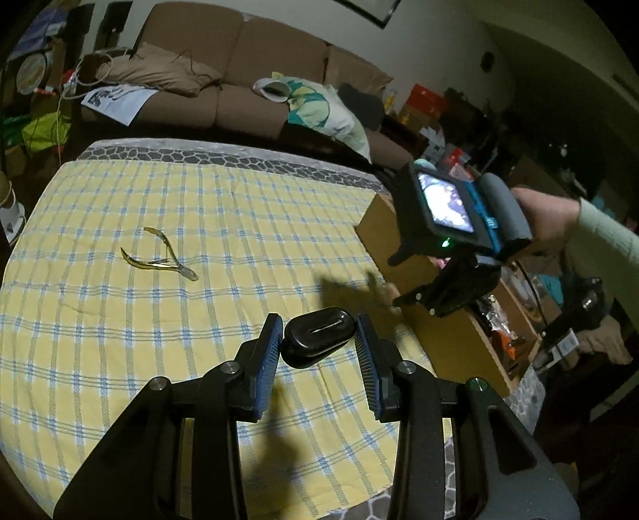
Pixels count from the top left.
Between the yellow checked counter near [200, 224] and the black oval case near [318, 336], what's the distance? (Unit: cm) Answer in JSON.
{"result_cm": 25.8}
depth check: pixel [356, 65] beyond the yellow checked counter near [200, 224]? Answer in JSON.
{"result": true}
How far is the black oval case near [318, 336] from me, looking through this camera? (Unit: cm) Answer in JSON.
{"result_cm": 10.6}
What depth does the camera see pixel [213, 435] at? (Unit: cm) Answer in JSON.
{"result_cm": 4.8}
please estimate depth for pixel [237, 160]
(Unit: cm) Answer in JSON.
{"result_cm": 47.1}
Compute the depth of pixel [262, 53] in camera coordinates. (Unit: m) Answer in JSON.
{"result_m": 1.065}
